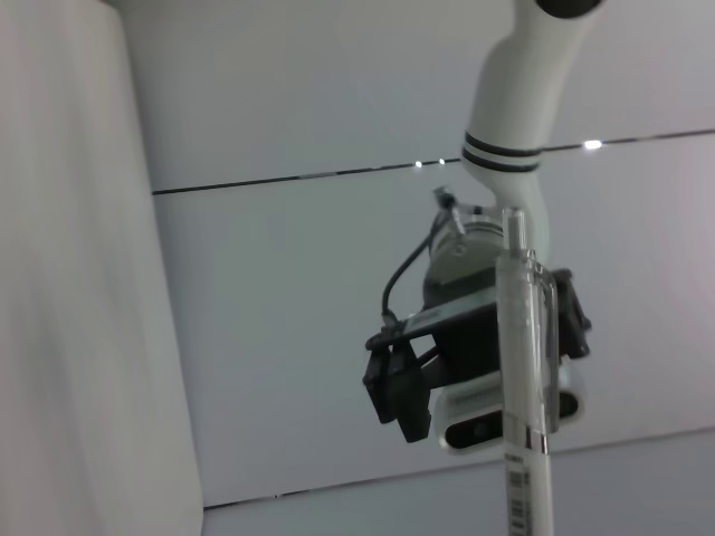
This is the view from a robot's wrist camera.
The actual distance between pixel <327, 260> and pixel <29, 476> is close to 0.518 m.
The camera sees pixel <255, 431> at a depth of 0.874 m.
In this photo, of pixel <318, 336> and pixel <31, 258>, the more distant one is pixel <318, 336>.
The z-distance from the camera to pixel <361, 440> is 0.889 m.
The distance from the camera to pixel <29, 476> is 0.354 m.
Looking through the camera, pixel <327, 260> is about 0.842 m away.
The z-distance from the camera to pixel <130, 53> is 0.737 m.
